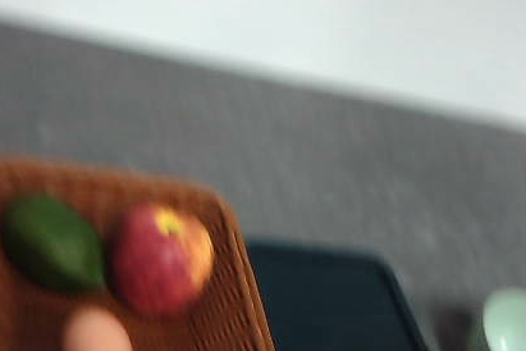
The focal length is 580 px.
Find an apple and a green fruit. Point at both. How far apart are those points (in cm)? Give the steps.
Apple: pixel (161, 251), depth ≈ 38.4 cm
Green fruit: pixel (47, 238), depth ≈ 38.4 cm
Difference in the image plane ≈ 7.6 cm
Depth difference = 38.4 - 38.4 = 0.0 cm
Straight-line distance = √(difference in the image plane² + depth difference²) = √(7.6² + 0.0²) = 7.6 cm
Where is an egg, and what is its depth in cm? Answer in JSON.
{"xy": [96, 346], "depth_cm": 35.5}
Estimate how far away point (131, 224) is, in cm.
39.9
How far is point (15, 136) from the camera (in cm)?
52.7
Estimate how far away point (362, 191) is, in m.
0.65
